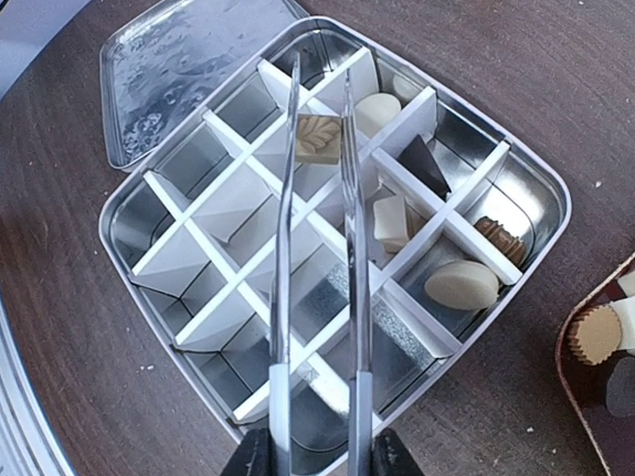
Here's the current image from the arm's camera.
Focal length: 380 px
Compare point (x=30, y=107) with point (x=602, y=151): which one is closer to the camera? Point (x=602, y=151).
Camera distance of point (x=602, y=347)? 6 inches.
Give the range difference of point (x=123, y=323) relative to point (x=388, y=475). 6 inches.
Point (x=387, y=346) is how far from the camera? 7 inches.
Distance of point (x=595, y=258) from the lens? 7 inches.
